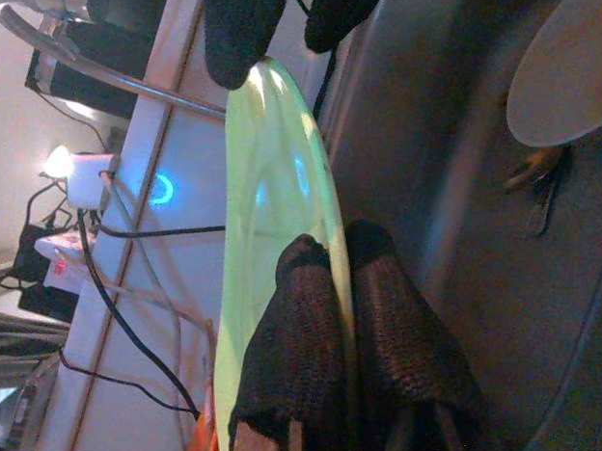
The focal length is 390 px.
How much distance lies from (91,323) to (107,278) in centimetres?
5.9

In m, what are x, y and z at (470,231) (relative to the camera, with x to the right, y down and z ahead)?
(0.199, 0.008, 0.459)

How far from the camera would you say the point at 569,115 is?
13.57 inches

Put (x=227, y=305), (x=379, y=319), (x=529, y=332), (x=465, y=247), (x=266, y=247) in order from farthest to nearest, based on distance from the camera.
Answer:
1. (x=465, y=247)
2. (x=529, y=332)
3. (x=227, y=305)
4. (x=266, y=247)
5. (x=379, y=319)

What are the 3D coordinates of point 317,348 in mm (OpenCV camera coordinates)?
(3, 19, 61)

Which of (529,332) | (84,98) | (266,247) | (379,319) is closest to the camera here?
(379,319)

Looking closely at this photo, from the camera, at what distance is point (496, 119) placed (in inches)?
18.51

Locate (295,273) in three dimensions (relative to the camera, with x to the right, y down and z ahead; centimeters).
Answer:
(-0.1, 0.9, 7.5)

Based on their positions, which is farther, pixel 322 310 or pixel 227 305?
pixel 227 305

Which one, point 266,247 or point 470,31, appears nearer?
point 266,247

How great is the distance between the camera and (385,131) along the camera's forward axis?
0.489 metres

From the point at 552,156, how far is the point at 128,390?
57.5 centimetres

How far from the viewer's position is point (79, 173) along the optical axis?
0.466 m

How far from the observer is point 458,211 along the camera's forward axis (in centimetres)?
48.4

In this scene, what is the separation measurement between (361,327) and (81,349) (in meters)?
0.535

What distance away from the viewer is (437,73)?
48.6 centimetres

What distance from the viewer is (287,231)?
172mm

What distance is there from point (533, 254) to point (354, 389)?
372mm

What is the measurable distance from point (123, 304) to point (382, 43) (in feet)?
1.518

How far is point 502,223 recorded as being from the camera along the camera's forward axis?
0.418 metres

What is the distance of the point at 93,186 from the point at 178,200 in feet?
0.339

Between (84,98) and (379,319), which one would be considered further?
(84,98)

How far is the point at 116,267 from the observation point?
0.499m
